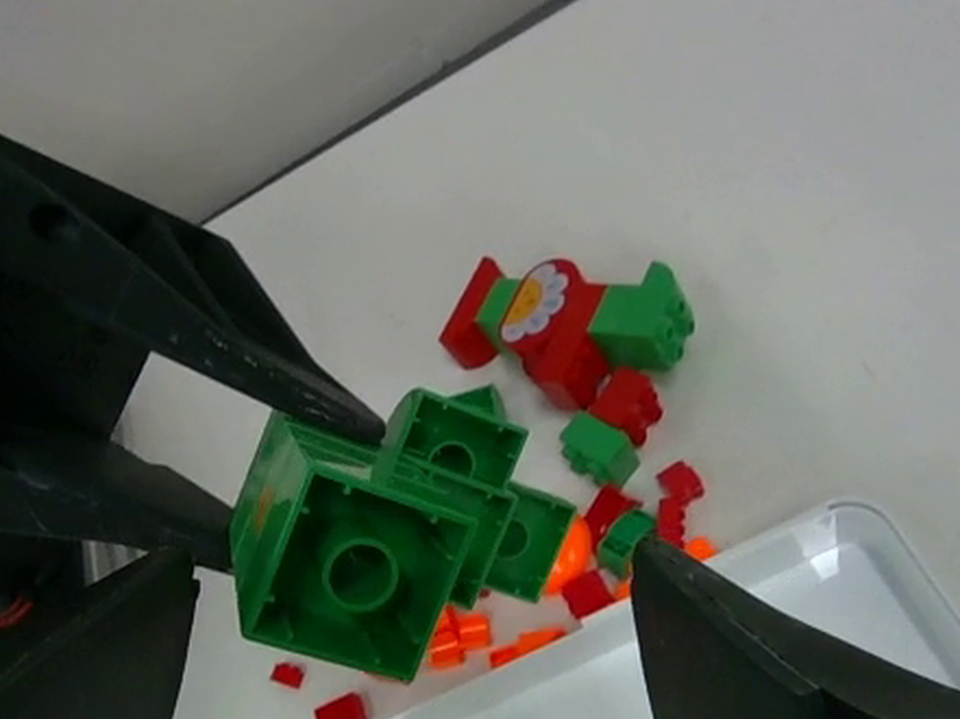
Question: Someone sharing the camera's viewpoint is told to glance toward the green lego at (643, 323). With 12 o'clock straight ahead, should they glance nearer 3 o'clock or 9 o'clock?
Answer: 3 o'clock

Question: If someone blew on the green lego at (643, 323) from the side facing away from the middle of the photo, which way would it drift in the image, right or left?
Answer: left

